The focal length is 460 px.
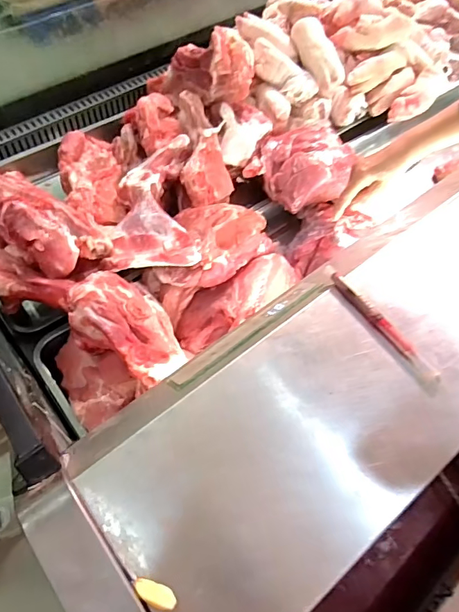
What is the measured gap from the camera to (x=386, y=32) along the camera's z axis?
104.0cm

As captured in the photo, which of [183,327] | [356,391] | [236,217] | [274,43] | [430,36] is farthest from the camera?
[430,36]

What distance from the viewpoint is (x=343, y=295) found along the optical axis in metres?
0.442

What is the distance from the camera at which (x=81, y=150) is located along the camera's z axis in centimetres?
91.3

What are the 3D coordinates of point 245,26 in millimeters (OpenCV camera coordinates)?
(36, -644, 1050)

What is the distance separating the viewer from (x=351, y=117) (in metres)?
1.027

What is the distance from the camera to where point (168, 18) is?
3.700ft

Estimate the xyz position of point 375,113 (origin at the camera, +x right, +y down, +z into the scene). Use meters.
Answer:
(0.329, -0.434, 1.027)

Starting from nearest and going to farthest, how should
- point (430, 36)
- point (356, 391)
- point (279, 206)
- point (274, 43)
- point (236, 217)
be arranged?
point (356, 391) → point (236, 217) → point (279, 206) → point (274, 43) → point (430, 36)

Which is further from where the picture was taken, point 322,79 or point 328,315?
point 322,79

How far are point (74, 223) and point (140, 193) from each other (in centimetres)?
12.5

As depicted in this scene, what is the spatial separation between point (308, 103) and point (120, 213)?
49.9 centimetres

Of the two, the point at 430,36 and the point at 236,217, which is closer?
the point at 236,217

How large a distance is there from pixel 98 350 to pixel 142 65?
835 millimetres

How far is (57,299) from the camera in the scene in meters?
0.620

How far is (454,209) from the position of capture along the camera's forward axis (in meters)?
0.512

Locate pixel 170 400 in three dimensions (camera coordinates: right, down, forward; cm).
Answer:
(-5.0, 8.1, 39.0)

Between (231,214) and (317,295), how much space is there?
0.377 metres

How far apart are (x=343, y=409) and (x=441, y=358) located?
4.16 inches

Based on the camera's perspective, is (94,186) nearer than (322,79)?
Yes

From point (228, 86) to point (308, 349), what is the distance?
0.650m

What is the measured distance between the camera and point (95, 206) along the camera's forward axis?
806mm

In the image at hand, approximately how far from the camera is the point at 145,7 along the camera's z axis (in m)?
1.072
